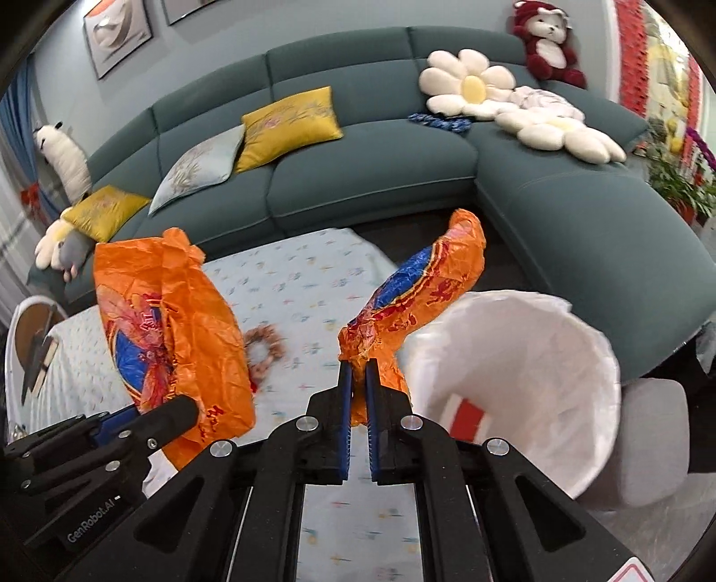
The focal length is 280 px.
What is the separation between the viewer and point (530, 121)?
66.8cm

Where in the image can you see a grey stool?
(658, 430)

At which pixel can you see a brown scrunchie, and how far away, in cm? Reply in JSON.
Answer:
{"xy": [264, 347], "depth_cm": 34.6}

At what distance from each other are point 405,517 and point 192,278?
10.28 inches

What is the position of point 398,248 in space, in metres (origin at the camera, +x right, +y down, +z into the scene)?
(0.151, -0.208, 1.073)

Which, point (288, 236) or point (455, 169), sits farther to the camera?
point (288, 236)

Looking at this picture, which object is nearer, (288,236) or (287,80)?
(288,236)

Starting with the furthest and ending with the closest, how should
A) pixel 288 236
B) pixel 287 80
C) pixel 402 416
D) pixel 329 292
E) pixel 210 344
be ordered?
pixel 287 80 → pixel 288 236 → pixel 329 292 → pixel 210 344 → pixel 402 416

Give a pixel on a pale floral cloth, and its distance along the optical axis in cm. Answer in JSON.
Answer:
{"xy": [304, 277], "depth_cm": 41.9}

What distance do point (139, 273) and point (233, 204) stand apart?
2.606 ft

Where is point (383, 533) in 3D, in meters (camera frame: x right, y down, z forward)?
(0.022, 0.214, 0.189)

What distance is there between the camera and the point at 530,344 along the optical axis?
0.332 m

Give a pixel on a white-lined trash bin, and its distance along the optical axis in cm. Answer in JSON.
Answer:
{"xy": [513, 385], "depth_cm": 38.1}

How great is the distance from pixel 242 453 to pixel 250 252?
479mm

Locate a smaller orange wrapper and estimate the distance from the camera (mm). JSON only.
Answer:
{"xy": [421, 295], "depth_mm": 124}

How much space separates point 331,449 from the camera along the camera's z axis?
7.1 cm

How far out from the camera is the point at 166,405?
104 millimetres

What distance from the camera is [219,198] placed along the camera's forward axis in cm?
82.3

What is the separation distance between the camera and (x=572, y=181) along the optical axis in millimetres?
513

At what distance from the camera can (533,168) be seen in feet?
1.943

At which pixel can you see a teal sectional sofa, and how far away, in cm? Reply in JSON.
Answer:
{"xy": [381, 170], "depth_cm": 77.5}

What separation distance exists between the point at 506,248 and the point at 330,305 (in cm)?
88.4

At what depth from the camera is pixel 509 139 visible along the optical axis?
0.721 meters
